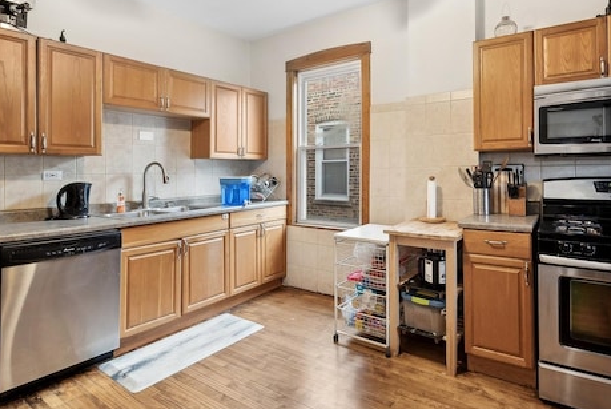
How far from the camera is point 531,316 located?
192cm

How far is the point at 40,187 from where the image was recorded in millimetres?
2857

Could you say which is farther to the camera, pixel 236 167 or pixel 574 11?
pixel 236 167

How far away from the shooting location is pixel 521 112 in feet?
7.21

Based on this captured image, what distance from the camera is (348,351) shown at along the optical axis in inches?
102

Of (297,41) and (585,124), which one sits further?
(297,41)

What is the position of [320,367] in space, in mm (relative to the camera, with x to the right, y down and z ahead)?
(114, 1069, 2396)

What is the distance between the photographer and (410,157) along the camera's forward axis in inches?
116

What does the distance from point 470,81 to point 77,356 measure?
328 cm

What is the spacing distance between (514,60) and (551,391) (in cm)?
201

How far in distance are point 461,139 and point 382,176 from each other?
827 millimetres

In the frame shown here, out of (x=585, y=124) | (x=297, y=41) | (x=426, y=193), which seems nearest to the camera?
(x=585, y=124)

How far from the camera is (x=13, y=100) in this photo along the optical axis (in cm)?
247

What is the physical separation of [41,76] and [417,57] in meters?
2.69

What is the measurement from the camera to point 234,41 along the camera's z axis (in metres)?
4.20

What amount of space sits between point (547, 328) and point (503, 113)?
1.37 m

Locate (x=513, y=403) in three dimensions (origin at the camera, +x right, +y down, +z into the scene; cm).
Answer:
(117, 110, 190)

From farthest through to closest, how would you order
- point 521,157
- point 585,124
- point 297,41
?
point 297,41
point 521,157
point 585,124

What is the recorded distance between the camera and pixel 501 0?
2555 mm

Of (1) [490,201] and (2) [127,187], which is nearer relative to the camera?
(1) [490,201]

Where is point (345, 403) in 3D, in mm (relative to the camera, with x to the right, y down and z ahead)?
(237, 1106, 2015)

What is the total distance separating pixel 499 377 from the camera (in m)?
2.11

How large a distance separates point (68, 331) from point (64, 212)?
869mm
